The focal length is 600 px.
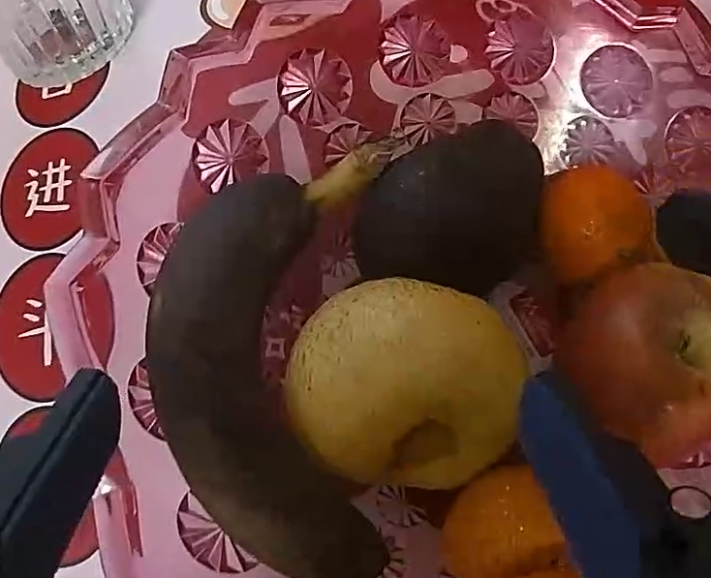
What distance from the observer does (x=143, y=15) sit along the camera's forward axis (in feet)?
0.919

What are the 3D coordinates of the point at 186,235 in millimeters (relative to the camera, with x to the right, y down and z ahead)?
(-50, -15, 171)

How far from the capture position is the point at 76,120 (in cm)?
25.8

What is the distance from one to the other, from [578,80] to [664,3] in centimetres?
14.1

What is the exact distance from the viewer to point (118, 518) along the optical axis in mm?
137

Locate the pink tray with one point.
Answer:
(123,184)

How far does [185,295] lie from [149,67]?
164 millimetres

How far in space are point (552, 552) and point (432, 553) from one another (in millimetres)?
43

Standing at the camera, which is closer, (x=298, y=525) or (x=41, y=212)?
(x=298, y=525)

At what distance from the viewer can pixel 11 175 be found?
24.8cm

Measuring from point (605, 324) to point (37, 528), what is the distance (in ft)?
0.505

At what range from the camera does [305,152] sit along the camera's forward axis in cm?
21.3

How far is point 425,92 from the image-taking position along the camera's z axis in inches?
8.75

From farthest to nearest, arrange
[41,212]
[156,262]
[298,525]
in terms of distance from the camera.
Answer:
[41,212]
[156,262]
[298,525]

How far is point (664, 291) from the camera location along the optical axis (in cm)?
16.3

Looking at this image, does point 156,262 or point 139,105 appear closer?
point 156,262

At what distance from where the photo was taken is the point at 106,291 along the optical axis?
0.161 meters

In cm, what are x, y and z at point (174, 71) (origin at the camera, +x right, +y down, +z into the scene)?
(-5.9, -7.1, 18.0)
